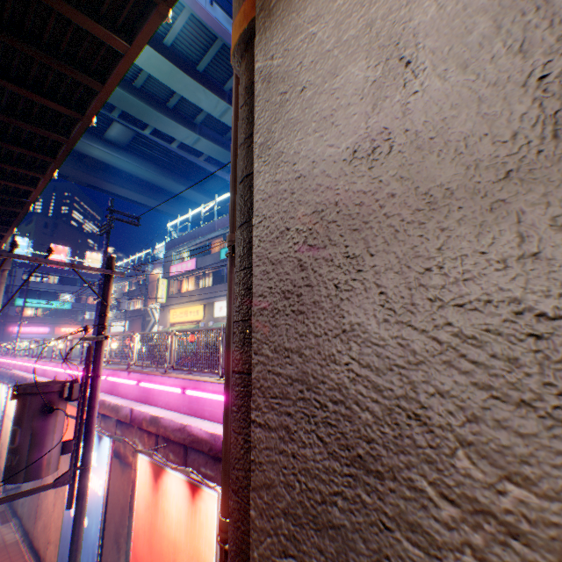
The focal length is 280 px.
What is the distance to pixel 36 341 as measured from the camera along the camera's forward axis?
19.2 meters

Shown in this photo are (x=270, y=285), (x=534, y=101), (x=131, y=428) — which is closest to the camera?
(x=534, y=101)

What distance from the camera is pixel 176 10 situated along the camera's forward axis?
64.7 feet

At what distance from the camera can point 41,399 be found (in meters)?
5.20

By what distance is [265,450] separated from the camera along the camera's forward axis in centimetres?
133

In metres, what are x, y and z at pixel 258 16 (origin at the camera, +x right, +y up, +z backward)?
(-0.16, 1.84, -1.96)

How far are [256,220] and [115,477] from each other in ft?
31.3

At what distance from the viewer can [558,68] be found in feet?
2.81

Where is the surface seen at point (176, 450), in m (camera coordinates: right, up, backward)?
(-2.27, -3.71, -6.14)

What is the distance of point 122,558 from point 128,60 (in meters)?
12.8

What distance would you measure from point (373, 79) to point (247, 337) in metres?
1.70

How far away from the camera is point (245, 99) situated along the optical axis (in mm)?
2611

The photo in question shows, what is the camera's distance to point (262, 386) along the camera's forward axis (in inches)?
55.4

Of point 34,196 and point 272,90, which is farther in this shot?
point 34,196

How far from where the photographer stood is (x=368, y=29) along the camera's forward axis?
52.7 inches

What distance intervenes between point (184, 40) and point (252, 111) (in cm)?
2664

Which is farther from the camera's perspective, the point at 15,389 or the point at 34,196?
the point at 34,196

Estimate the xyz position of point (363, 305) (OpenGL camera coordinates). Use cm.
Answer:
(33, -10, -114)

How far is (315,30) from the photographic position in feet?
5.15

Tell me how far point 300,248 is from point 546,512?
3.84ft

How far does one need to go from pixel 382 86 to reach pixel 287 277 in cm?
95

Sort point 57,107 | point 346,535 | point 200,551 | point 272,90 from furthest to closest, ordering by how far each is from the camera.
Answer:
point 57,107, point 200,551, point 272,90, point 346,535

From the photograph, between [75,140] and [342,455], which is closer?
[342,455]
